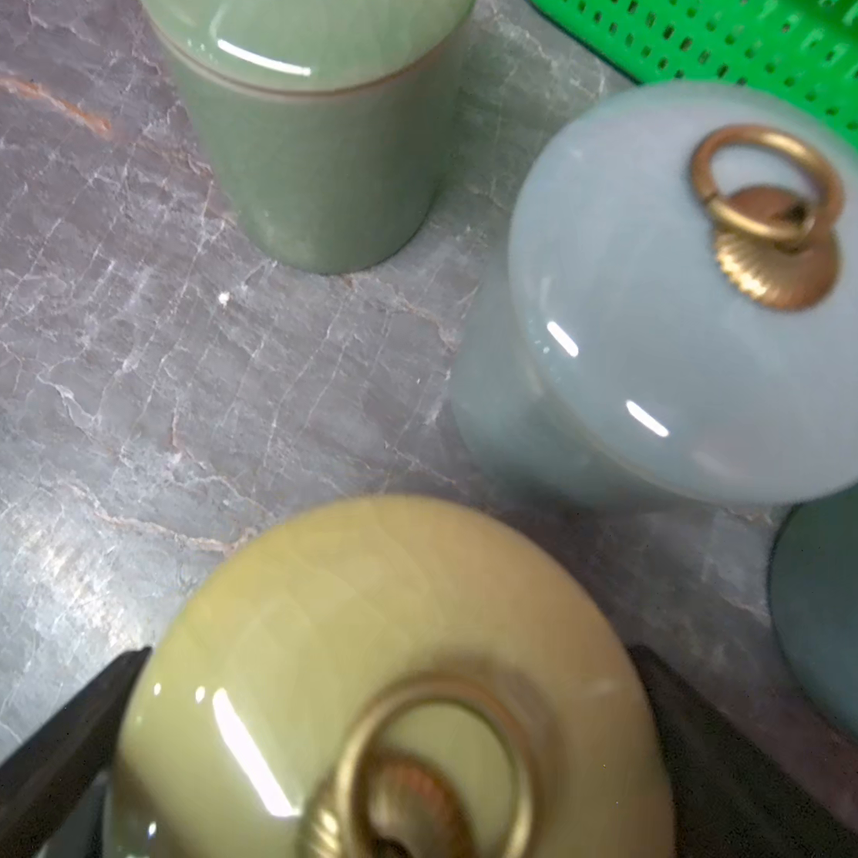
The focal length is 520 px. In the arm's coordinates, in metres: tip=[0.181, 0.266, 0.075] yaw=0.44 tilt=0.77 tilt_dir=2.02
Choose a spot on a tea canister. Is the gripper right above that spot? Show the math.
Tea canister: at (700, 342)
Spot straight below the gripper: (377, 683)
Gap right in the picture ≈ 0.053 m
Gap up in the picture ≈ 0.054 m
Picture right, in the arm's axes = (cos(yaw), sin(yaw)) = (cos(0.44), sin(0.44)) = (0.905, 0.426)
Picture up, in the arm's axes = (-sin(yaw), cos(yaw)) = (-0.426, 0.905)
Move = gap right · picture right + gap up · picture up = 0.053 · (0.905, 0.426) + 0.054 · (-0.426, 0.905) = (0.025, 0.071) m
Target = tip + move = (0.181, 0.266) + (0.025, 0.071) = (0.206, 0.337) m
Distance to move = √(0.025² + 0.071²) = 0.075 m
Lined up (within 0.02 m)? 0.075 ≥ 0.02, so no
